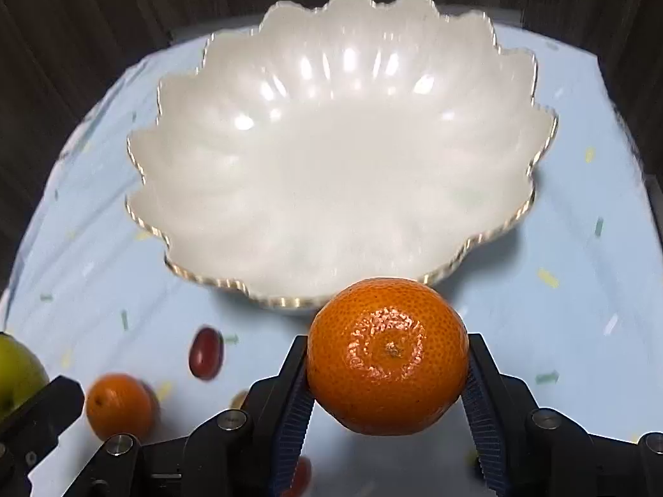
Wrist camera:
Measuring how far the orange mandarin near [388, 357] is from the dark red grape near [205, 351], with the tape's end hooked on the dark red grape near [205, 351], which way does the tape run across the photo: left or right?
right
If you sort the orange mandarin near [388, 357] and the dark red grape near [205, 351] by x ascending, which is at index 0, the orange mandarin near [388, 357] or the dark red grape near [205, 351]?
the dark red grape
If the orange mandarin near [388, 357] were moved to exactly where the dark red grape near [205, 351] is, would it look bigger in the photo?
no
Which statement about distance from the camera is true: the dark red grape near [205, 351] is nearer or the orange mandarin near [388, 357] is nearer?
the orange mandarin is nearer
